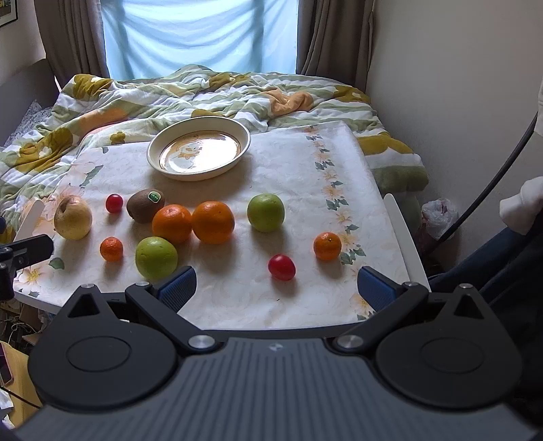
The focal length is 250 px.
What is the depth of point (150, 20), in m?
1.121
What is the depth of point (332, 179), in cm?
43.1
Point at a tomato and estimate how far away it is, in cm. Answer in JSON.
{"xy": [281, 267], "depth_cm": 29.1}
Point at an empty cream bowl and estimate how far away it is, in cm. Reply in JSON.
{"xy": [199, 152], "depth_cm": 46.0}
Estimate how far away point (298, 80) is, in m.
1.226
